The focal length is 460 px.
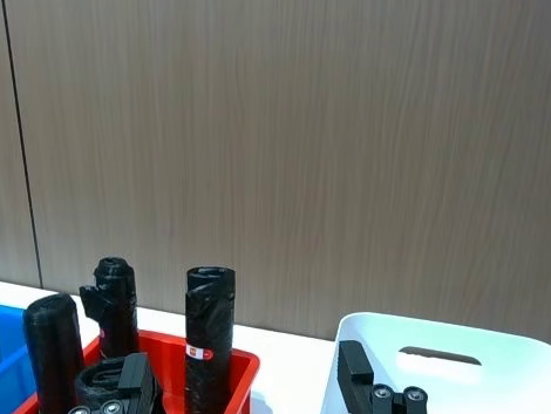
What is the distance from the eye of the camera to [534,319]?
22.12 inches

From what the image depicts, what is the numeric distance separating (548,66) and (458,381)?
0.325 m

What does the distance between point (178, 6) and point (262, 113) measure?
0.161 metres

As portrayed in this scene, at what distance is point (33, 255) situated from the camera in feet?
2.281

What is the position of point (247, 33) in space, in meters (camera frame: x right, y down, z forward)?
(-0.033, -0.201, 0.537)

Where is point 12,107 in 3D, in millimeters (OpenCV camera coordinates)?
(-375, -143, 627)

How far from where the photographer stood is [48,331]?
0.338 metres

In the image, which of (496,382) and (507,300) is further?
(507,300)

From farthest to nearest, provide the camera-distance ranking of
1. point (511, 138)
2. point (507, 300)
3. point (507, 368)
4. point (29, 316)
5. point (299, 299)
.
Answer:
point (299, 299), point (507, 300), point (511, 138), point (507, 368), point (29, 316)

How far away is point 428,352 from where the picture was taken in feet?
1.970

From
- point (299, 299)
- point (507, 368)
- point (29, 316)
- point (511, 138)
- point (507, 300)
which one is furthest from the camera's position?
point (299, 299)

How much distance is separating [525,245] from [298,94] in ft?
1.009

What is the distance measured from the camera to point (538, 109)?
49.9cm

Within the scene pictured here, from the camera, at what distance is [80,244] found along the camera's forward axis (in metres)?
0.671

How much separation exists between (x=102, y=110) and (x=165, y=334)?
31.3 centimetres

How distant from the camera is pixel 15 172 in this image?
25.89 inches

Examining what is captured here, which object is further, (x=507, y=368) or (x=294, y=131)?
(x=294, y=131)

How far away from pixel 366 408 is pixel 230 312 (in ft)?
0.984

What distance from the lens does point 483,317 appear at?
57.4 centimetres

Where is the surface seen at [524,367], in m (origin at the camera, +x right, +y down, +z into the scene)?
(0.229, 0.149, 0.442)

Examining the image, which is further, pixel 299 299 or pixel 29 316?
pixel 299 299

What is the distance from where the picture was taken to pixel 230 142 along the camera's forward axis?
0.579 meters

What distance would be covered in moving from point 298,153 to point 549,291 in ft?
1.070
